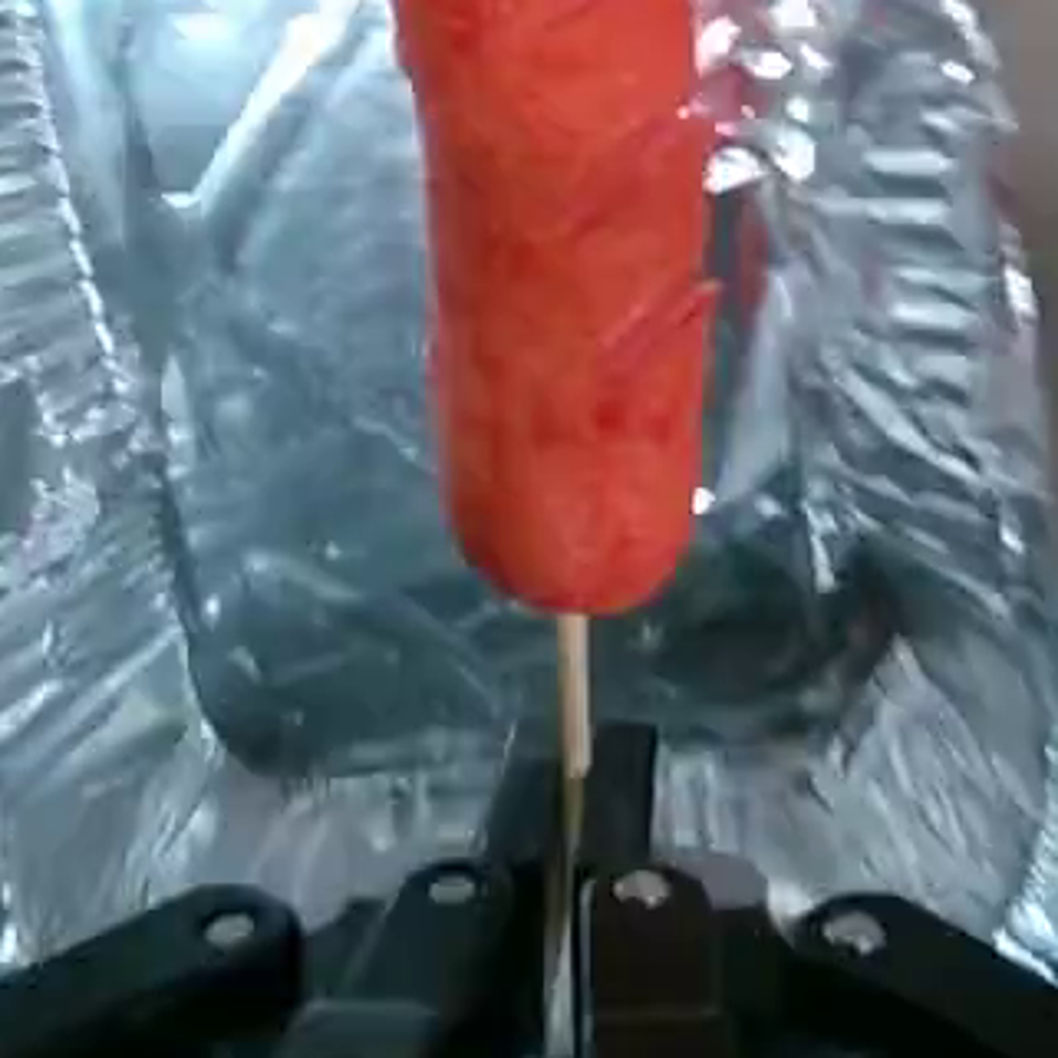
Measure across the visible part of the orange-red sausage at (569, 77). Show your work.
True size ≈ 2.7 cm
Edge pixels: (416, 99), (697, 60)
Size in the image = √((697 - 416)² + (99 - 60)²) = 284 px
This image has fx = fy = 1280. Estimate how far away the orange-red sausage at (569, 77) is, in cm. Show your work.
Depth = focal length × true size / size in the image = 1280 × 2.7 / 284 = 12.2 cm
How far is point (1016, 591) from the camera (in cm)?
19.8
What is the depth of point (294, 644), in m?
0.205
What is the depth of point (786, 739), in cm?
19.7
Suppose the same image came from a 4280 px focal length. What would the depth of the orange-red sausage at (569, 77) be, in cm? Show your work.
Depth = focal length × true size / size in the image = 4280 × 2.7 / 284 = 40.7 cm
